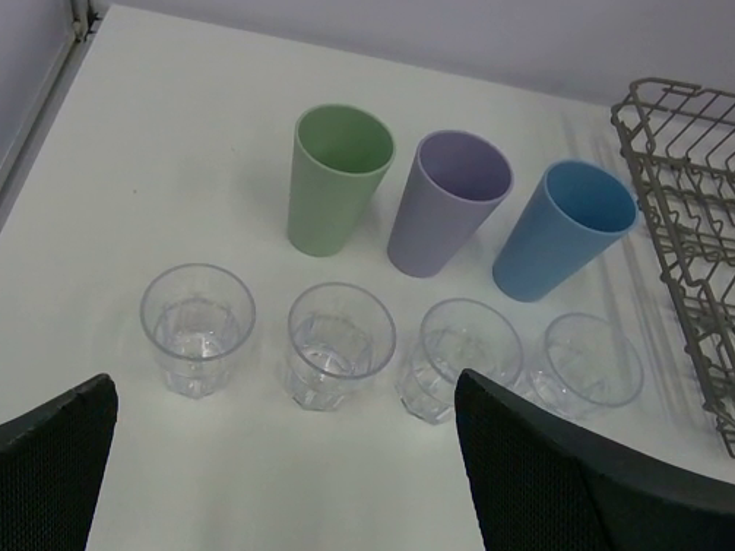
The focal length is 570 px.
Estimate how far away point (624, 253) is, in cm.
64.4
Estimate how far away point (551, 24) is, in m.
0.721
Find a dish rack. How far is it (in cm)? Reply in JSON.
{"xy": [683, 130], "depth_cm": 73.7}
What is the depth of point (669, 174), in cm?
73.2
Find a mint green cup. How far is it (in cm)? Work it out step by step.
Location: (342, 155)
Edge pixels: (334, 253), (348, 105)
Apparent size = sqrt((348 - 334)**2 + (253 - 105)**2) = 149 px
Real size ~ 13.9 cm
Depth = focal length * real size / apparent size = 570 * 13.9 / 149 = 53.2 cm
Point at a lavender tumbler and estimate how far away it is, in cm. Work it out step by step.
Location: (459, 177)
Edge pixels: (388, 253), (487, 142)
Apparent size = sqrt((487 - 388)**2 + (253 - 142)**2) = 149 px
Real size ~ 13.7 cm
Depth = focal length * real size / apparent size = 570 * 13.7 / 149 = 52.4 cm
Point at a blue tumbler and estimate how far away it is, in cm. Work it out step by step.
Location: (576, 199)
Edge pixels: (500, 288), (612, 175)
Apparent size = sqrt((612 - 500)**2 + (288 - 175)**2) = 159 px
Real size ~ 14.3 cm
Depth = focal length * real size / apparent size = 570 * 14.3 / 159 = 51.3 cm
